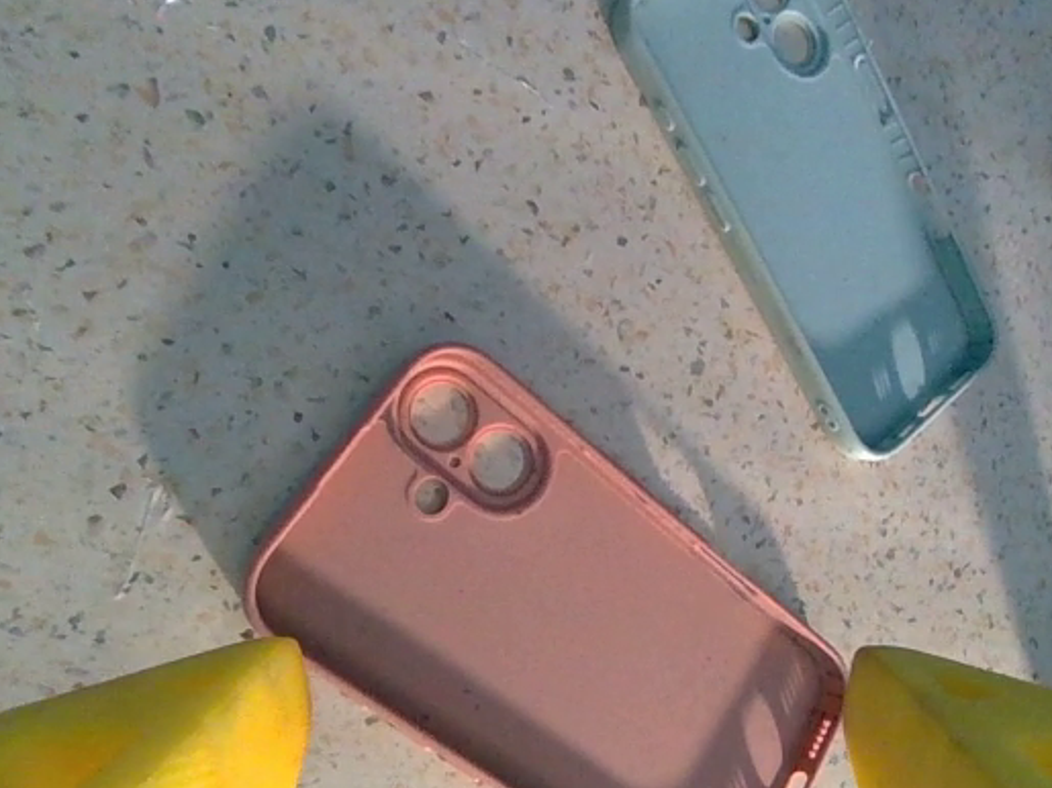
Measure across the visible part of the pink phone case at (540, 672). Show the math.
Actual size ≈ 7.5 cm
Opposite edges: (472, 773), (656, 503)
Size in pixels = √((656 - 472)² + (773 - 503)²) = 327 px
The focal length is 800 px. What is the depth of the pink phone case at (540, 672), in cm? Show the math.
Depth = focal length × actual size / size in pixels = 800 × 7.5 / 327 = 18.3 cm
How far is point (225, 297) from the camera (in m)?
0.166
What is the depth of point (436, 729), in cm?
17.4
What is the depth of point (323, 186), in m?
0.177
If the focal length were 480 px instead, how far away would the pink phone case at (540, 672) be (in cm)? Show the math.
Depth = focal length × actual size / size in pixels = 480 × 7.5 / 327 = 11.0 cm
